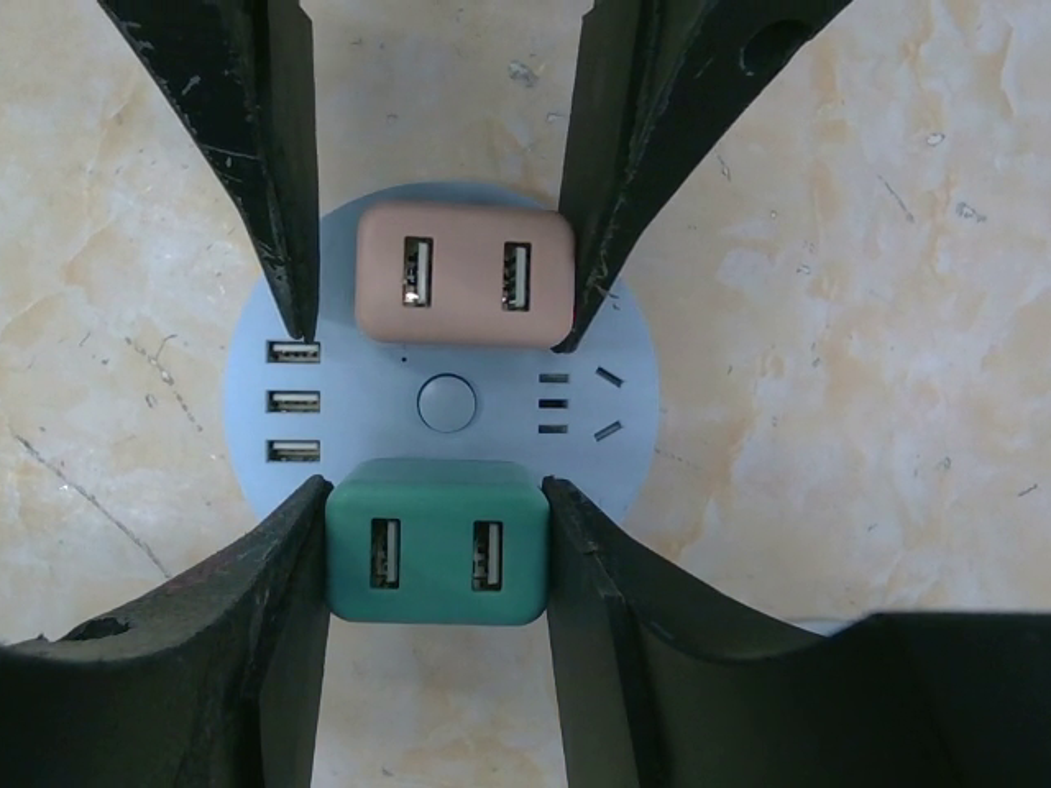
gripper aperture needed for the socket at (x=467, y=266) (inches)? Tell me briefly.
About 1.0 inches across.
Before I go further, how long is the socket at (x=467, y=266) (inches)? Tell me briefly.
Best guess, 1.5 inches.
What's the 3D distance the teal plug at (x=432, y=521) to the socket at (x=467, y=266) (inches)? Answer in a sentence.
It comes to 1.8 inches.
I'd like the distance from the camera to the teal plug at (x=432, y=521). Answer in inches. Answer in a sentence.
I'd say 4.8 inches.
